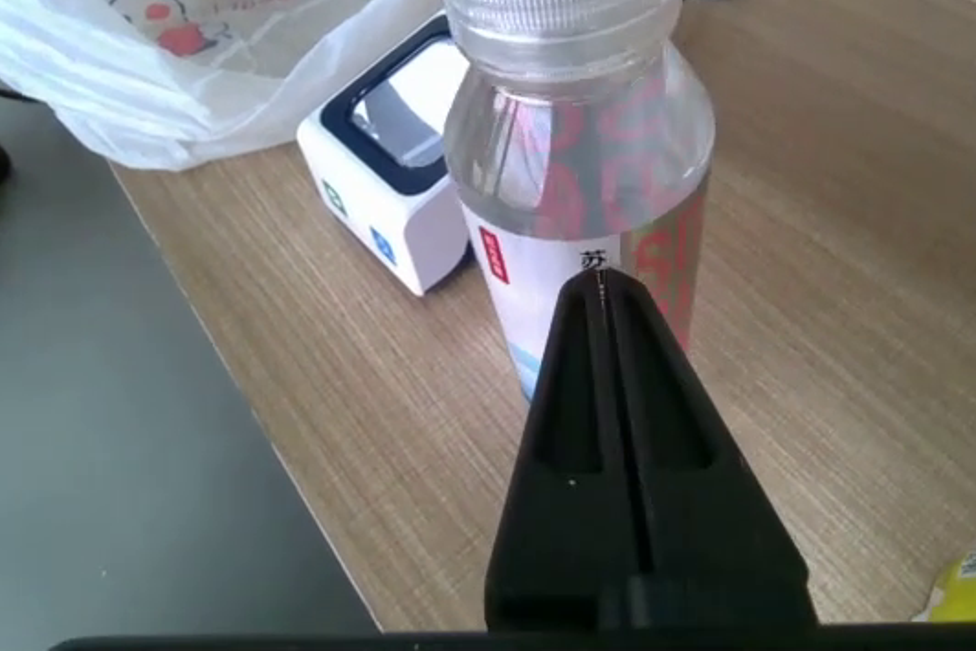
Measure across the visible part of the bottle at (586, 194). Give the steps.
Real size ≈ 4.9 cm
Edge pixels: (459, 194), (703, 194)
Size in pixels = 703 − 459 = 244 px
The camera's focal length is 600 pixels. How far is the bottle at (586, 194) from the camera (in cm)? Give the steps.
Depth = focal length × real size ÷ size in pixels = 600 × 4.9 ÷ 244 = 12.0 cm
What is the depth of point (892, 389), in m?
0.24
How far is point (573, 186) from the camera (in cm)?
11.2
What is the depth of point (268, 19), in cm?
43.6
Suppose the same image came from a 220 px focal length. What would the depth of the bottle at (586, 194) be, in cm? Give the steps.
Depth = focal length × real size ÷ size in pixels = 220 × 4.9 ÷ 244 = 4.4 cm
